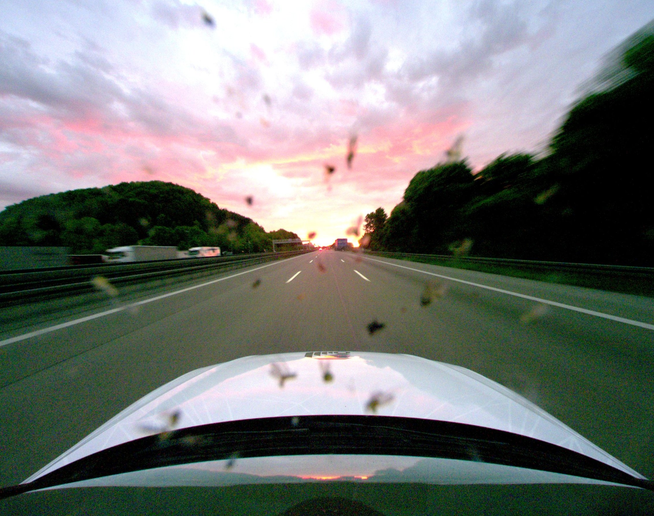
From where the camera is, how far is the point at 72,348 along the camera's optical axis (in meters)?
4.68

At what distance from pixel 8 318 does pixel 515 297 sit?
1368 cm

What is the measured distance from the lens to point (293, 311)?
23.4ft

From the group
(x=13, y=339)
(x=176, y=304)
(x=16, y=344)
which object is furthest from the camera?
(x=176, y=304)

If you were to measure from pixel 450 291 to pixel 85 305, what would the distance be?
11736 millimetres

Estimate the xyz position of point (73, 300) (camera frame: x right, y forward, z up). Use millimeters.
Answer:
(-8803, 9643, -1463)

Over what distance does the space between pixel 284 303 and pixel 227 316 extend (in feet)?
6.29

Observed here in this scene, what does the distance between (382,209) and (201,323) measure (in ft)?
225

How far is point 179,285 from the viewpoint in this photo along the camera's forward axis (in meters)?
13.6

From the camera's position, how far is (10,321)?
6.59 m

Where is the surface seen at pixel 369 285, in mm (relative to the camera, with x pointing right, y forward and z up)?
(1748, 11619, -1117)

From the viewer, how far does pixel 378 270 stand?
753 inches

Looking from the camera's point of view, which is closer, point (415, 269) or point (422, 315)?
point (422, 315)

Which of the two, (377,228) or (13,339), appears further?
(377,228)

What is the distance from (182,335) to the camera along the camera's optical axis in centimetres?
531

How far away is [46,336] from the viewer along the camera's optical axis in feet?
18.0

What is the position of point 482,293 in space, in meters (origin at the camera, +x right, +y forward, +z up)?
(4.89, 8.87, -1.11)

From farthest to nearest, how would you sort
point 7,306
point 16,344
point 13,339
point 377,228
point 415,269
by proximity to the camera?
point 377,228 → point 415,269 → point 7,306 → point 13,339 → point 16,344

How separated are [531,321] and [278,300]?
249 inches

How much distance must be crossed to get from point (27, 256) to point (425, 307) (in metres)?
42.3

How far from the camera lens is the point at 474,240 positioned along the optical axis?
25295 mm

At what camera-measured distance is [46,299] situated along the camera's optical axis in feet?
23.0

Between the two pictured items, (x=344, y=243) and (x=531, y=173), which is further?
(x=344, y=243)
